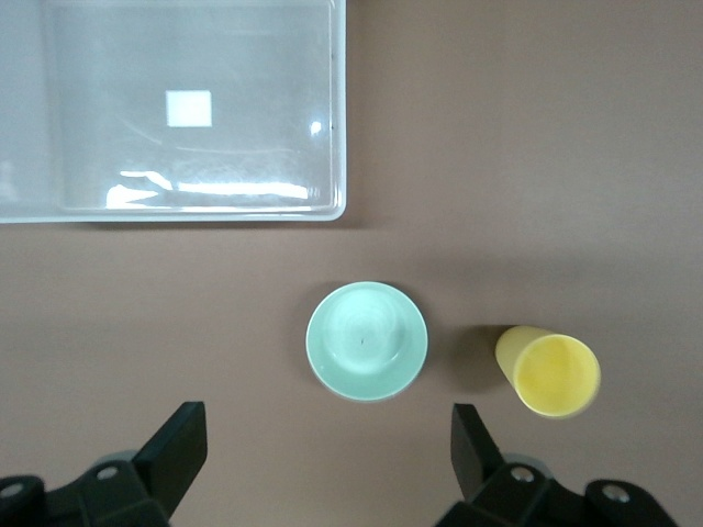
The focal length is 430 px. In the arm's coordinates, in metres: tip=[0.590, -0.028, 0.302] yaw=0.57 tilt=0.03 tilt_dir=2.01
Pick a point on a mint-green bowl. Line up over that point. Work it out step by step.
Mint-green bowl: at (367, 329)
Going straight down, the gripper lands at: (344, 311)
Gap right in the image ≈ 0.024 m
Gap up in the image ≈ -0.020 m
Image right, in the arm's axes = (cos(yaw), sin(yaw)) = (cos(0.57), sin(0.57)) = (0.842, 0.540)
Image up, in the arm's axes = (-sin(yaw), cos(yaw)) = (-0.540, 0.842)
Move = gap right · image right + gap up · image up = 0.024 · (0.842, 0.540) + (-0.020) · (-0.540, 0.842) = (0.031, -0.004) m
Goal = tip + move = (0.590, -0.028) + (0.031, -0.004) = (0.621, -0.032) m
Distance to move = √(0.031² + (-0.004)²) = 0.031 m
Lined up to begin with (within 0.02 m)? 0.031 ≥ 0.02, so no
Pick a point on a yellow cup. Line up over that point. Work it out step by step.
Yellow cup: at (553, 370)
Going straight down, the gripper lands at: (344, 311)
Gap right in the image ≈ 0.207 m
Gap up in the image ≈ -0.058 m
Image right, in the arm's axes = (cos(yaw), sin(yaw)) = (cos(0.57), sin(0.57)) = (0.842, 0.540)
Image up, in the arm's axes = (-sin(yaw), cos(yaw)) = (-0.540, 0.842)
Move = gap right · image right + gap up · image up = 0.207 · (0.842, 0.540) + (-0.058) · (-0.540, 0.842) = (0.206, 0.063) m
Goal = tip + move = (0.590, -0.028) + (0.206, 0.063) = (0.796, 0.035) m
Distance to move = √(0.206² + 0.063²) = 0.215 m
Lined up to begin with (within 0.02 m)? 0.215 ≥ 0.02, so no
